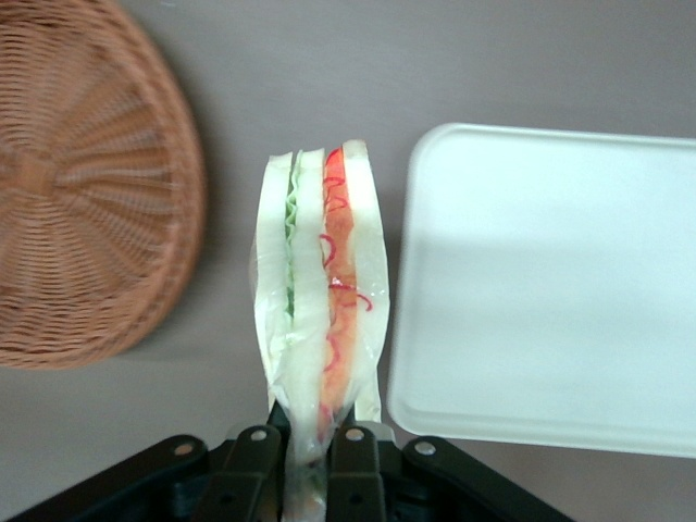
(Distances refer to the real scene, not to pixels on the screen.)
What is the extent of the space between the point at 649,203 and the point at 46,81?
0.465m

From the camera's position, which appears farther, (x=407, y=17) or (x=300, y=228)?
(x=407, y=17)

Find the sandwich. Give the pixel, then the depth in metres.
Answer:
[321,327], 0.136 metres

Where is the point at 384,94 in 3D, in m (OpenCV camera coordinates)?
(0.025, -0.129, 0.315)

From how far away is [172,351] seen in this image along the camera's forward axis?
376 millimetres

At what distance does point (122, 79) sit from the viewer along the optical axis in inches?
12.02

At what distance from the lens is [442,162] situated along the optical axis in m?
0.323

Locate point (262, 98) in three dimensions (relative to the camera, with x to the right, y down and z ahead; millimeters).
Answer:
(-67, -128, 319)

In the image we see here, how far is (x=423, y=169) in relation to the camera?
1.058ft

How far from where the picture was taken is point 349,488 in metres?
0.088

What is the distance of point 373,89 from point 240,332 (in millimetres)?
227

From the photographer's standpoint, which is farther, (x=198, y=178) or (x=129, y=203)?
(x=129, y=203)

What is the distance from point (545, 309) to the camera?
13.78 inches

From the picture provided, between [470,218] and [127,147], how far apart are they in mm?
269

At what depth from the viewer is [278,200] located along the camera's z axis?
0.540ft

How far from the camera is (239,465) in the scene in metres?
0.101

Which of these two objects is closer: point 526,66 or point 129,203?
point 526,66

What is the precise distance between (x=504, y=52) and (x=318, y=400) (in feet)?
0.949
